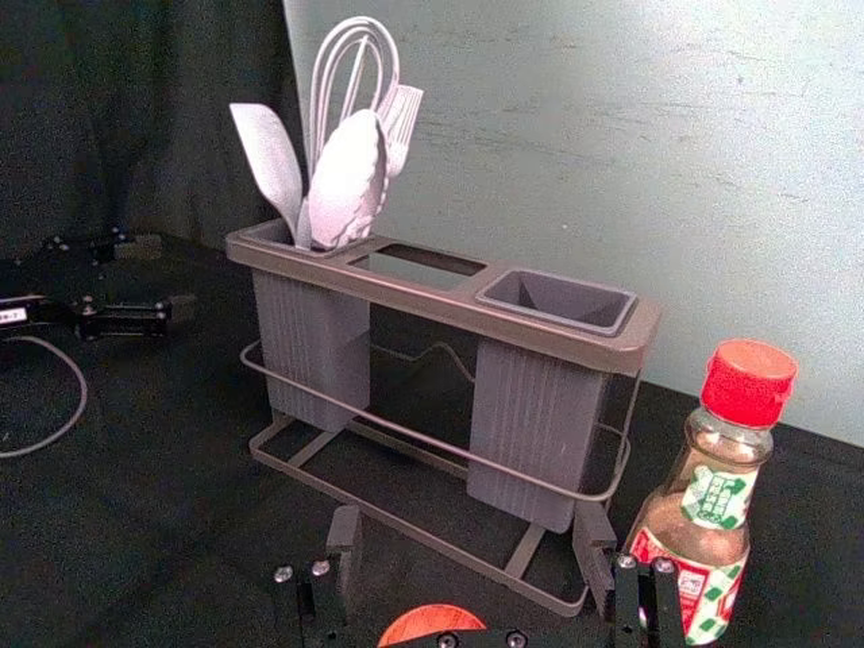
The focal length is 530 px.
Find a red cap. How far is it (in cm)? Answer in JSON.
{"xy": [751, 374], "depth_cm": 20.3}
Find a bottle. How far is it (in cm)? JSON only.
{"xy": [691, 523], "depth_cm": 23.5}
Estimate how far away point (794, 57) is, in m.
0.578
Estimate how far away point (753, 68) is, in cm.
60.0
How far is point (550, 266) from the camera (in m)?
0.824
